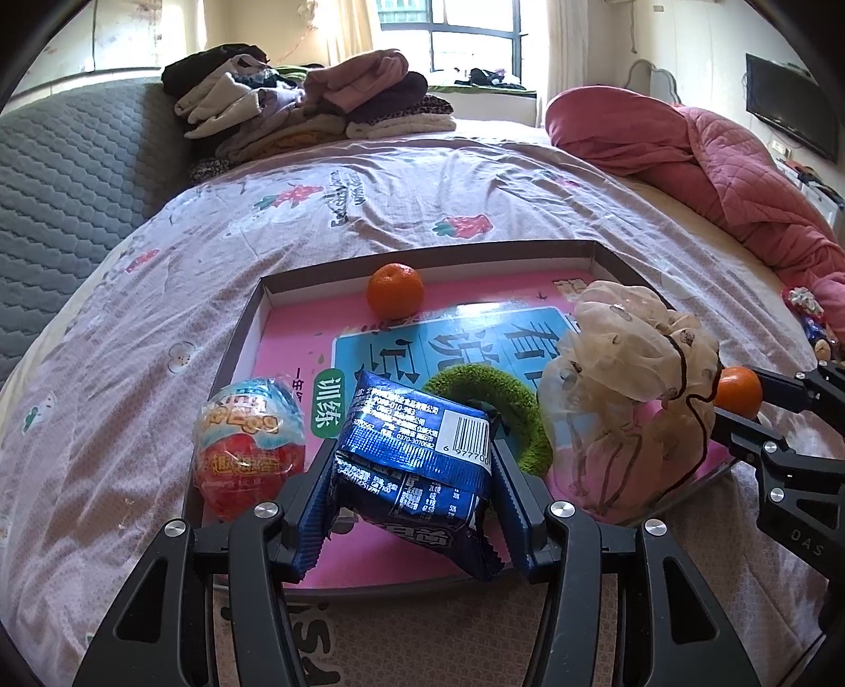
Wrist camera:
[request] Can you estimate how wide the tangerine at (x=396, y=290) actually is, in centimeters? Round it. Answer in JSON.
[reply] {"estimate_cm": 4}
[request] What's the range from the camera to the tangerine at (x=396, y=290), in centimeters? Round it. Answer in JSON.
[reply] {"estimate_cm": 22}
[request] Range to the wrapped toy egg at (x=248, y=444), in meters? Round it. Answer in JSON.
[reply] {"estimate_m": 0.11}
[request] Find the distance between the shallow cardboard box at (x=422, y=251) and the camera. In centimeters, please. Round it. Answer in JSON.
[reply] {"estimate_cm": 25}
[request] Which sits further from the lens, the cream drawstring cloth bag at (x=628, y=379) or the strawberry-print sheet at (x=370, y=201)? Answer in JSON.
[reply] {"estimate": "strawberry-print sheet"}
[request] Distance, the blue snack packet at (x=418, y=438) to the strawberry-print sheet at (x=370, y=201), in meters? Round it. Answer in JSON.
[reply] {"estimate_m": 0.38}
